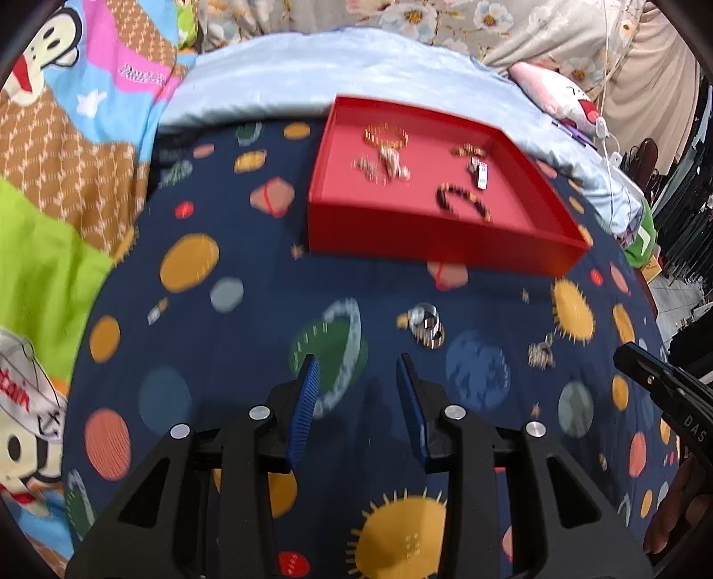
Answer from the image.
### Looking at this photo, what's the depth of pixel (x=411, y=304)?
7.3 in

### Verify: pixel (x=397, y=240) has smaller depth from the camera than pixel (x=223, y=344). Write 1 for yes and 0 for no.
0

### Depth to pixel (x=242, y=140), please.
11.5 in

